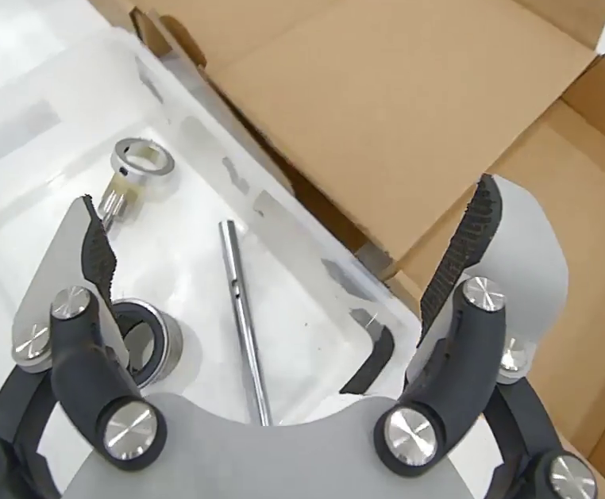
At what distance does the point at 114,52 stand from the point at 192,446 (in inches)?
11.05

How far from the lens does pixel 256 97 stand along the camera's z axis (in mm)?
298

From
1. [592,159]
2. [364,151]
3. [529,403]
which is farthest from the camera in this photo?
[592,159]

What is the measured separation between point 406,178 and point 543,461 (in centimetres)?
22.7

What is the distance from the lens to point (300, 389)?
0.298 meters

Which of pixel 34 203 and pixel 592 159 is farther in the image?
pixel 592 159

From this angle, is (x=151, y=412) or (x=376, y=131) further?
(x=376, y=131)

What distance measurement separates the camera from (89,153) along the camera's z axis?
1.040 ft

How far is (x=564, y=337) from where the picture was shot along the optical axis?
333mm

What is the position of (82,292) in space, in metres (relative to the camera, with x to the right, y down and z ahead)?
(-0.050, 0.011, 0.086)

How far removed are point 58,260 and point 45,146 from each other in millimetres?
259

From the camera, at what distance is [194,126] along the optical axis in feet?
0.873

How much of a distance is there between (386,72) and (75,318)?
1.018 ft

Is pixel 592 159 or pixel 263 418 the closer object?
pixel 263 418

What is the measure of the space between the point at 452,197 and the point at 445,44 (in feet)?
0.533

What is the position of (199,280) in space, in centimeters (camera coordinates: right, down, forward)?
(-8.3, 2.8, 30.6)

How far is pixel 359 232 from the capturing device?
0.297 m

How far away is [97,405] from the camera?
7.1 cm

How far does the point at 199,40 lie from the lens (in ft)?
0.979

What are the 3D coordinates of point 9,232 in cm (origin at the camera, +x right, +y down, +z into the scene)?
(-23.4, -0.9, 29.6)

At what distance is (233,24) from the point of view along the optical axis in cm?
30.8

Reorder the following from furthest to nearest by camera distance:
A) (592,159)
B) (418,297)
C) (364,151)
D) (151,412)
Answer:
1. (592,159)
2. (364,151)
3. (418,297)
4. (151,412)
